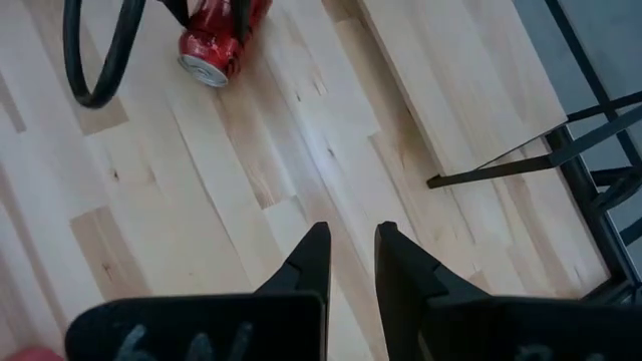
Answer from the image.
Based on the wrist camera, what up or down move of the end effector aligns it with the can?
6.6 centimeters up

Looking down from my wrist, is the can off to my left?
yes

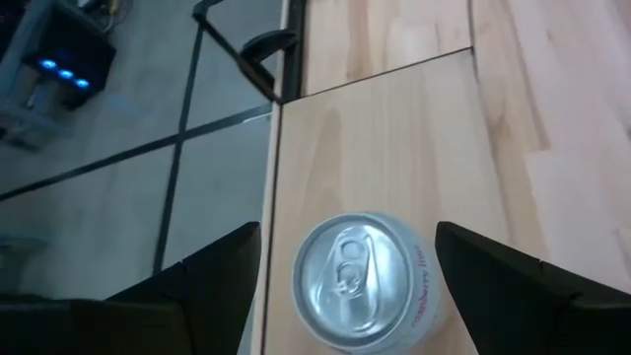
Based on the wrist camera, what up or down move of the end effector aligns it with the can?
2.9 centimeters down

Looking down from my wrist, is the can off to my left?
no

